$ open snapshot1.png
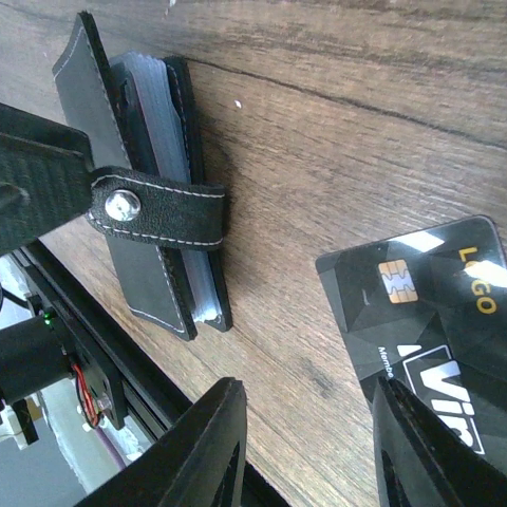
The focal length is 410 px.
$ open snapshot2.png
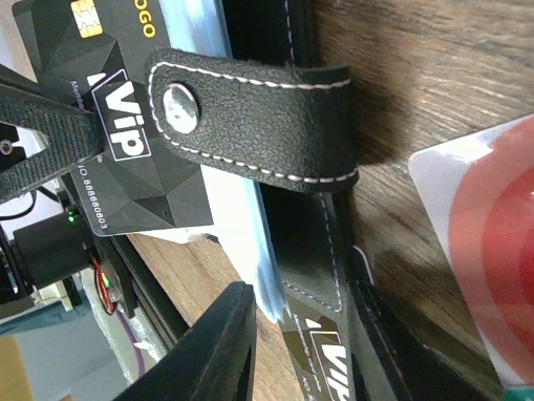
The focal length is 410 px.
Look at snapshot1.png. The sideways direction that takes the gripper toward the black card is right.
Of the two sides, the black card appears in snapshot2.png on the left.
